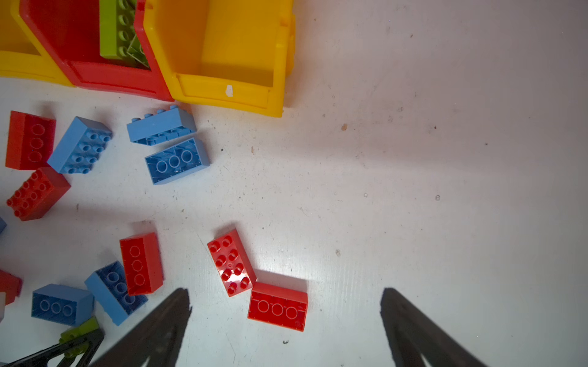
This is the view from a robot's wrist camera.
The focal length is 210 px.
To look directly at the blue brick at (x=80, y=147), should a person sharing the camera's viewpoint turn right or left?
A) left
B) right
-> A)
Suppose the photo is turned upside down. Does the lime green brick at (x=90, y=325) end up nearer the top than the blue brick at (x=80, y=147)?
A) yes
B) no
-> A)
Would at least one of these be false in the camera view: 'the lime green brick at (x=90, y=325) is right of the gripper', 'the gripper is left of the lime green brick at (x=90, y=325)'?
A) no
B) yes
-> B)
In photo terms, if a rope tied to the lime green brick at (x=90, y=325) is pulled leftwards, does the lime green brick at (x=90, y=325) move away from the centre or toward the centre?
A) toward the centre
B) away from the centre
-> B)
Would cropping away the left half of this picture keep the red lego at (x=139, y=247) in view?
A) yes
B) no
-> B)
